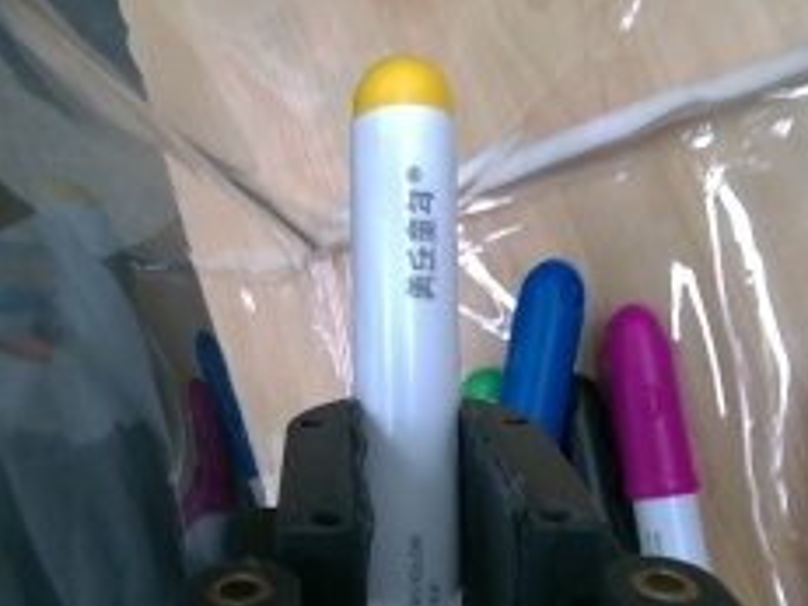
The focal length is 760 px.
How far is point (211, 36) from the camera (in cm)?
24.9
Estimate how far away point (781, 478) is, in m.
0.182
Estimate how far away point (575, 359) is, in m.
0.185
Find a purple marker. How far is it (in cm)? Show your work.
Position in the image: (662, 485)
Opposite edges: (616, 444), (685, 432)
Size in the image = sqrt((685 - 616)**2 + (444 - 432)**2) = 70 px
Physical size ~ 1.6 cm
Distance from the camera = focal length * physical size / size in the image = 760 * 1.6 / 70 = 17.4 cm
